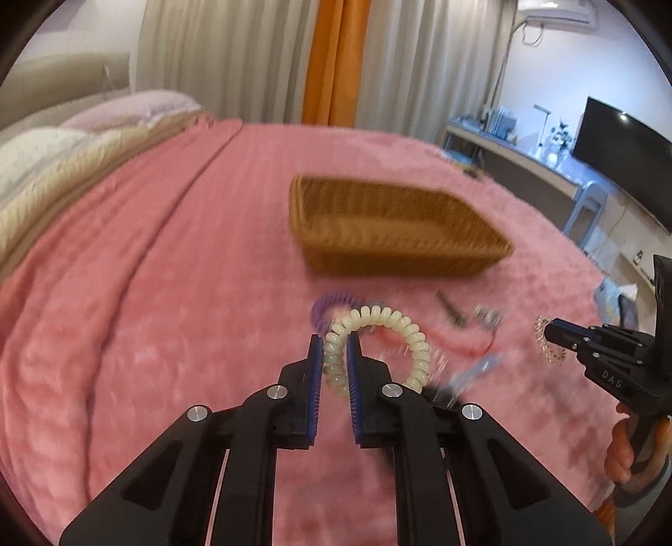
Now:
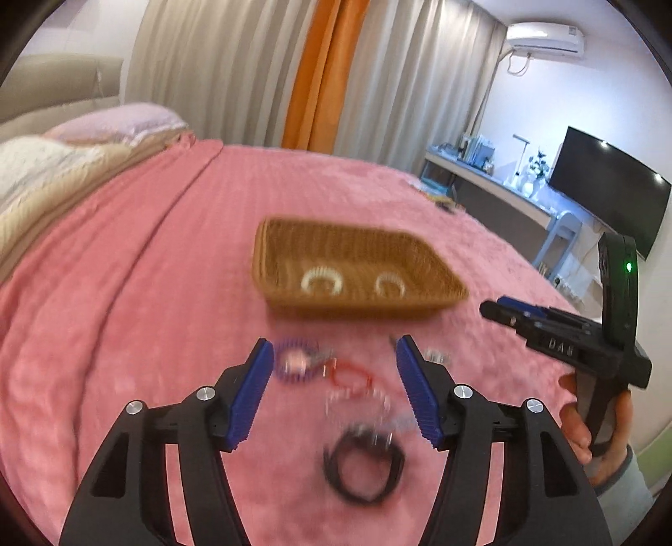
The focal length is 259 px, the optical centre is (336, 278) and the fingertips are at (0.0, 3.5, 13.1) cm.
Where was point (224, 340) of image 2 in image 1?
[258, 298]
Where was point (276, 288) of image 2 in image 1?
[316, 236]
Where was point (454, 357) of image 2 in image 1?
[503, 313]
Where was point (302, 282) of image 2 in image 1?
[341, 235]
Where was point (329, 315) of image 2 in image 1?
[372, 270]
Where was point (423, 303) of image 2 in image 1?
[469, 253]
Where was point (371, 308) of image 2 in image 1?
[415, 260]
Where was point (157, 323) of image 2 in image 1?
[183, 286]
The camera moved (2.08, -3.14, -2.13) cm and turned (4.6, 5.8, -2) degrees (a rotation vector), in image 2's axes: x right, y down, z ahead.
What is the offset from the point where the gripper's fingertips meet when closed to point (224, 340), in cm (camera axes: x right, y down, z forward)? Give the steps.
In image 1: (258, 298)
Lens distortion: too large to triangulate
Depth by eye ~ 25.8 cm
Right of the camera ~ -12.2 cm
Down from the camera ~ 6.8 cm
From the fingertips = (right, down, depth) - fingertips = (-12.2, 6.8, 25.8) - (0.0, 3.5, 13.1) = (-12.2, 3.3, 12.7) cm
Would the fingertips close on that exact spot? no
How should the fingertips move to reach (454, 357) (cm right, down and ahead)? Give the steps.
In image 1: (503, 313)
Lens distortion: too large to triangulate
Depth by eye ~ 31.1 cm
Right of the camera ~ 15.9 cm
Down from the camera ~ 10.7 cm
From the fingertips = (right, down, depth) - fingertips = (15.9, 10.7, 31.1) - (0.0, 3.5, 13.1) = (15.9, 7.2, 18.0) cm
Would the fingertips close on that exact spot? no
